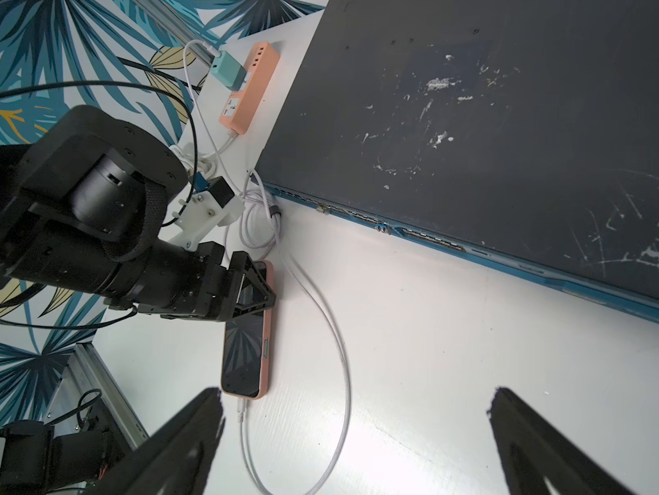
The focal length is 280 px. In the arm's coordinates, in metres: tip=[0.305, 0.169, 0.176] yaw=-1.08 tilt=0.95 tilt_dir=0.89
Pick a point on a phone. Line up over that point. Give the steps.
Phone: at (247, 332)
Where the gripper would land: (452, 381)
Offset right in the picture ≈ -0.231 m
Offset up in the picture ≈ 0.044 m
Picture right, in the arm's axes = (cos(yaw), sin(yaw)) = (cos(-1.08), sin(-1.08)) = (0.471, -0.882)
Picture up, in the arm's axes = (-sin(yaw), cos(yaw)) = (0.882, 0.471)
Move = offset right * picture right + offset up * picture up = -0.231 * (0.471, -0.882) + 0.044 * (0.882, 0.471) = (-0.070, 0.224) m
Target = tip + move = (0.305, 0.169) + (-0.070, 0.224) = (0.235, 0.393) m
Distance to move = sqrt((-0.070)^2 + 0.224^2) = 0.235 m
Already lined up (within 0.02 m)? 0.235 >= 0.02, so no
